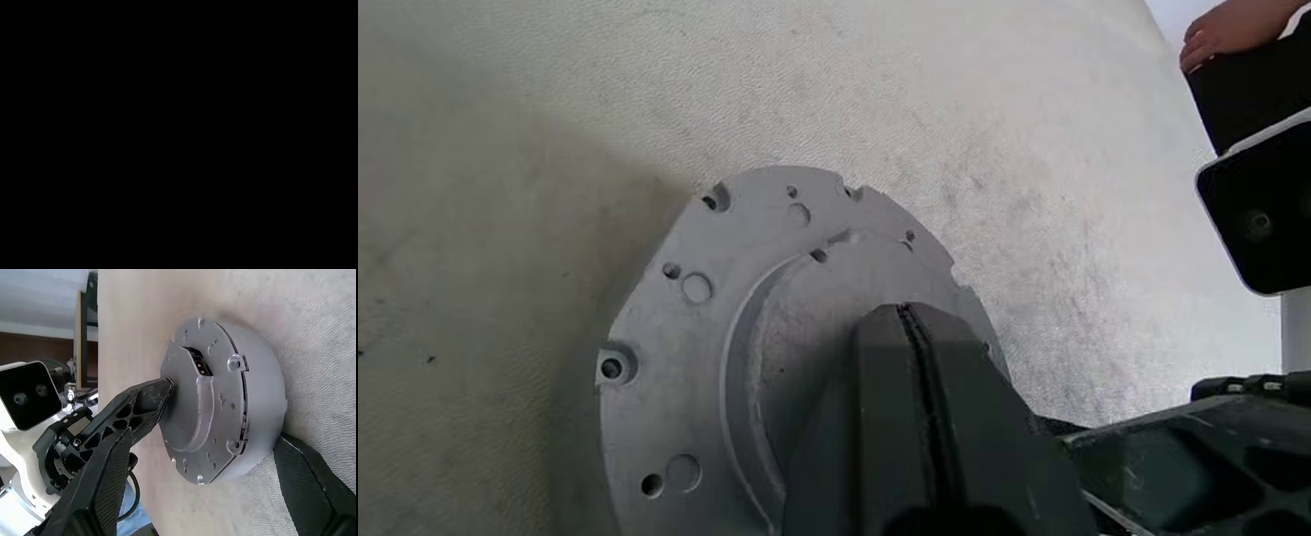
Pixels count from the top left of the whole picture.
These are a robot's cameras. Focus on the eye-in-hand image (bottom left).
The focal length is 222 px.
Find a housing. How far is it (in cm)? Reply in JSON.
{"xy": [256, 380], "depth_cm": 8.2}
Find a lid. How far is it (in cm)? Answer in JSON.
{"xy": [222, 396], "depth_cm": 9.2}
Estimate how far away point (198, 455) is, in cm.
10.9
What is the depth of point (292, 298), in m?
0.096
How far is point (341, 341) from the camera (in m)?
0.081
